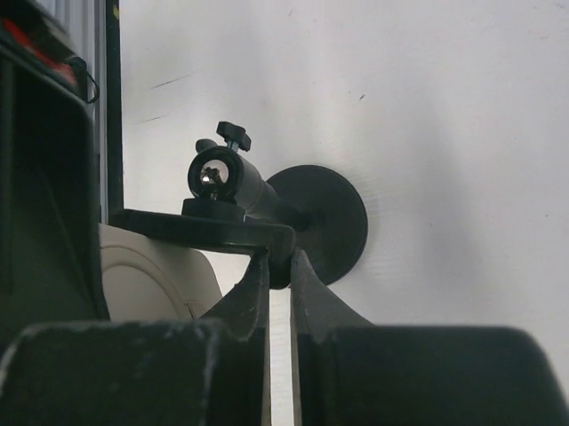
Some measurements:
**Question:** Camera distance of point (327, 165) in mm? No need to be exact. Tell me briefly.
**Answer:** The scene depth at point (327, 165) is 322 mm.

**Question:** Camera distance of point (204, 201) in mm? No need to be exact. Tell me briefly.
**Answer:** The scene depth at point (204, 201) is 145 mm.

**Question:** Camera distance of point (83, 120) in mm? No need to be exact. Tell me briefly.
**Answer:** The scene depth at point (83, 120) is 88 mm.

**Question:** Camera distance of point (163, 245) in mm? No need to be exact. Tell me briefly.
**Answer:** The scene depth at point (163, 245) is 142 mm.

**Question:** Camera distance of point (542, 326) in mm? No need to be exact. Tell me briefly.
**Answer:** The scene depth at point (542, 326) is 253 mm.

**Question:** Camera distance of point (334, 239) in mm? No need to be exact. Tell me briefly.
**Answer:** The scene depth at point (334, 239) is 298 mm.

